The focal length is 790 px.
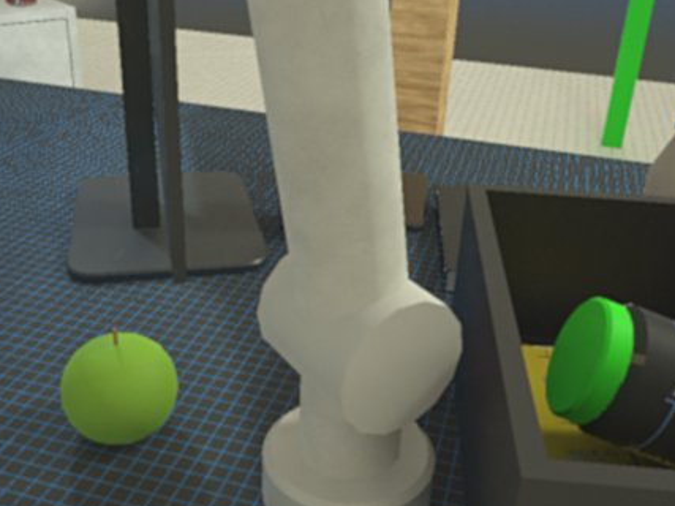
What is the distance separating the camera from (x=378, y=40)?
0.305 meters

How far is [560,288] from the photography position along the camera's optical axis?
0.584 m

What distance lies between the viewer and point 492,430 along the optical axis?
0.373 meters

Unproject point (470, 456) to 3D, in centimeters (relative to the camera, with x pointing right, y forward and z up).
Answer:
(7.4, 44.2, -11.3)

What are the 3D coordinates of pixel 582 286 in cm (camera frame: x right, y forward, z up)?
(18.0, 58.2, -2.5)

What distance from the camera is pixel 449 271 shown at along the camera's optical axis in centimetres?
65.8

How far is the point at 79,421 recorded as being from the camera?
454 millimetres

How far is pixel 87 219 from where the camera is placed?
738mm

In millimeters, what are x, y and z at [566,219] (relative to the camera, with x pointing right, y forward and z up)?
(162, 559, 24)

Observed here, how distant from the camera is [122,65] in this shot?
656 millimetres

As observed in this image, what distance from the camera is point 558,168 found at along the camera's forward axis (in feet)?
3.107

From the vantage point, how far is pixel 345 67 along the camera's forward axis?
0.989ft
